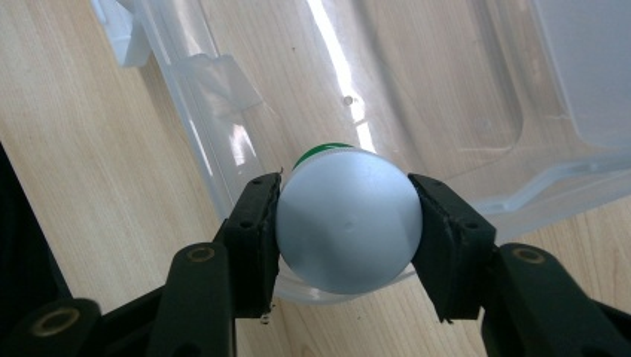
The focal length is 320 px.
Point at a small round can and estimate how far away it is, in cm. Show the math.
Location: (346, 226)
Endpoints: (349, 148), (349, 295)
Size in pixels = 295 - 148 = 147 px
True size ~ 3.9 cm
Depth = focal length * true size / size in pixels = 320 * 3.9 / 147 = 8.5 cm
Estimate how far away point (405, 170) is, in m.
0.216
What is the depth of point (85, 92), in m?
0.209
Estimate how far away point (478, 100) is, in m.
0.215
